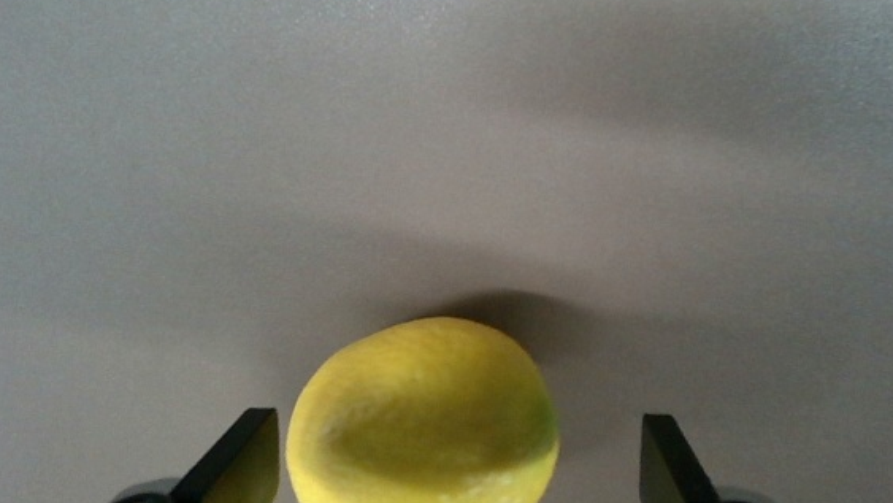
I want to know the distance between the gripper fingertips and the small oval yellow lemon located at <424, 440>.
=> Estimated at 0.02 m.
